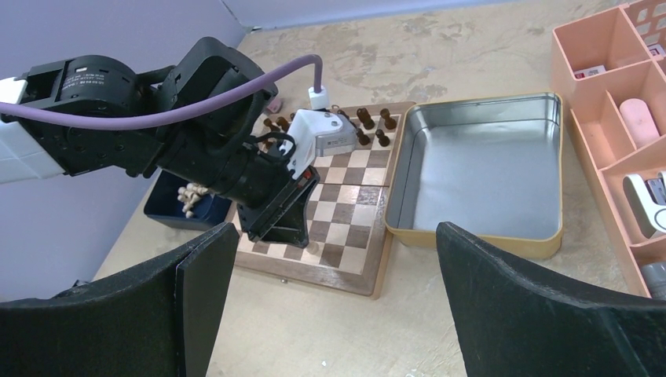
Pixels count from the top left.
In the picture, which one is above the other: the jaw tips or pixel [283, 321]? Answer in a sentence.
The jaw tips appear above pixel [283, 321] in the picture.
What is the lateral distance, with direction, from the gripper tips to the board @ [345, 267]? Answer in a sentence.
The horizontal offset in the image from the tool tip to the board @ [345, 267] is 0.01 m right.
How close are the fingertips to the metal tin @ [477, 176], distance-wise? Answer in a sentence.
The Euclidean distance from the gripper fingertips to the metal tin @ [477, 176] is 0.33 m.
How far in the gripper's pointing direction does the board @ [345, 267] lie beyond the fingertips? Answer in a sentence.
The forward distance from the fingertips along the gripper's axis to the board @ [345, 267] is 0.11 m.
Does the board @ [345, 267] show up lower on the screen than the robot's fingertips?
Yes.
